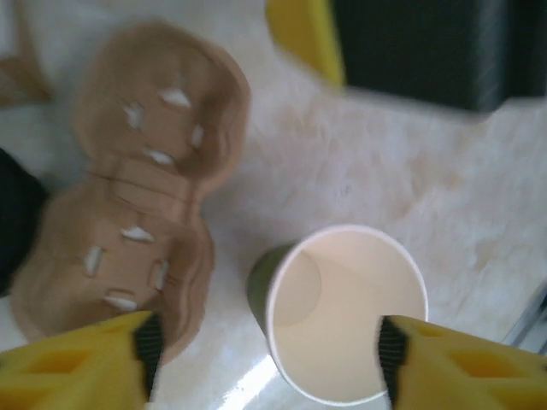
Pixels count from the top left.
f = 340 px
At what distance from the camera does the spot at x=354, y=383 appear, in cm? Answer in JSON.

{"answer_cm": 17.2}

At what distance from the camera does the spot at x=303, y=380 appear, in cm? Answer in JSON.

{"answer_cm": 16.5}

At what distance from the camera does the brown moulded cup carrier near x=128, y=213 appear, in cm? Answer in JSON.

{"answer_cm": 22.6}

At what distance from the camera does the spot at x=44, y=135 appear, in cm? Answer in JSON.

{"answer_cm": 23.4}

